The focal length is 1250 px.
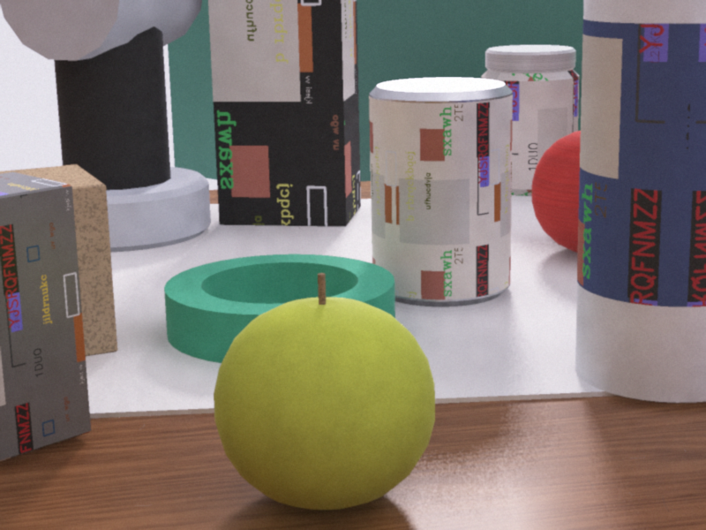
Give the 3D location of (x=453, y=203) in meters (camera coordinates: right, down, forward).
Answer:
(0.050, -0.031, 0.625)

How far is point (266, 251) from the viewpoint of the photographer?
767 millimetres

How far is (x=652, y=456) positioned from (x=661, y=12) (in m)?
0.17

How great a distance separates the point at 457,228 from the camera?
0.63 meters

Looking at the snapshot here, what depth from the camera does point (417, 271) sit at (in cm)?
63.6

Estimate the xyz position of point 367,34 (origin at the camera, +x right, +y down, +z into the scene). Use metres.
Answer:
(0.062, -0.978, 5.318)

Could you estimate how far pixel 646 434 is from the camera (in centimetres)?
47.8

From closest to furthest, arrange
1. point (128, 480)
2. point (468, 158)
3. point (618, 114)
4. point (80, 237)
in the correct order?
point (128, 480)
point (618, 114)
point (80, 237)
point (468, 158)

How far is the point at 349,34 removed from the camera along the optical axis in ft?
2.70

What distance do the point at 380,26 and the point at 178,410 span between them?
191.78 inches

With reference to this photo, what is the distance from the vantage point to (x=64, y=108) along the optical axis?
0.78 metres

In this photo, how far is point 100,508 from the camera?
42.5cm

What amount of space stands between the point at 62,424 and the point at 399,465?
0.480 feet

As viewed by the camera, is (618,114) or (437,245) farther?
(437,245)

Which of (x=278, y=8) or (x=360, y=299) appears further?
(x=278, y=8)

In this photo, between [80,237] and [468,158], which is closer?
[80,237]

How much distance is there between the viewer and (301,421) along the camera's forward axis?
1.264 feet

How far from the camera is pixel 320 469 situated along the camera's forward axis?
389 millimetres

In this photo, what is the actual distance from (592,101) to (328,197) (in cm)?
34.5

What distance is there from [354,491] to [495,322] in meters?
0.23

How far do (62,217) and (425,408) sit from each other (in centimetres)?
15.6

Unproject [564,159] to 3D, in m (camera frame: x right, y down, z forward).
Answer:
(0.120, -0.060, 0.713)

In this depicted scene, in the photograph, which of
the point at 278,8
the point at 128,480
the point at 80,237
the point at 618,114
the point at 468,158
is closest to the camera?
the point at 128,480
